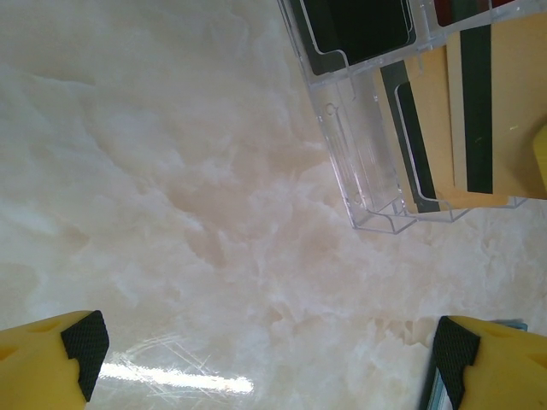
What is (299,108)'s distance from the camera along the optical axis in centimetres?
19.7

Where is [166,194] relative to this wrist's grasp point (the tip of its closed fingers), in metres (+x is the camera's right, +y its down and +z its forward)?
(-0.051, -0.041, 0.074)

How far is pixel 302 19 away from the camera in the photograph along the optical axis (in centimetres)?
18.5

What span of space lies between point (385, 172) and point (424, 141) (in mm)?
49

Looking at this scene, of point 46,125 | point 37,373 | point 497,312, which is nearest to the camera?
point 37,373

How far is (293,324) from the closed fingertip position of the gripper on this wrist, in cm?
13.1

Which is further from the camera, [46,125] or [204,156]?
[204,156]

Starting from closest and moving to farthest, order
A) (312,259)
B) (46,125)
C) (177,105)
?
(46,125) < (177,105) < (312,259)

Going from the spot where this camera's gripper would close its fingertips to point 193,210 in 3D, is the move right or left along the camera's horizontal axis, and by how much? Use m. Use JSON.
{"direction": "left", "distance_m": 0.040}

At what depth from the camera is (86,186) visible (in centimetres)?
15.0

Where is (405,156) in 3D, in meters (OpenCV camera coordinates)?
(0.083, -0.031, 0.201)

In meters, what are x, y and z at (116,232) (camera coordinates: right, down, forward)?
(-0.072, 0.012, 0.159)

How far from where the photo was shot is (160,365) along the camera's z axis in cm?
17.9

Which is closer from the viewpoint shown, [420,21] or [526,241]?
[420,21]

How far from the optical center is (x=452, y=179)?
192mm

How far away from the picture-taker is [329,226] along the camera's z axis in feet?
0.723

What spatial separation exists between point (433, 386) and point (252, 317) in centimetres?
20.1

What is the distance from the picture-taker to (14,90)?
0.133 m

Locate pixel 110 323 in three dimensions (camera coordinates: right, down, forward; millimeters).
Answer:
(-77, 57, 164)

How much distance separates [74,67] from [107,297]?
4.13 inches

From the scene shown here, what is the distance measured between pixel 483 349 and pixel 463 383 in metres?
0.013

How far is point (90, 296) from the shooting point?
15.8 centimetres

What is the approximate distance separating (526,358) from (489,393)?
1.2cm

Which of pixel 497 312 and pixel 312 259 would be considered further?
pixel 497 312

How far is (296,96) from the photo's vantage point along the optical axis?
195 mm

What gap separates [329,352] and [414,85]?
180mm

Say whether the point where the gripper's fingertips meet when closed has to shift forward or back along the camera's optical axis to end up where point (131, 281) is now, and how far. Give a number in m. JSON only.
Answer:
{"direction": "forward", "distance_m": 0.072}
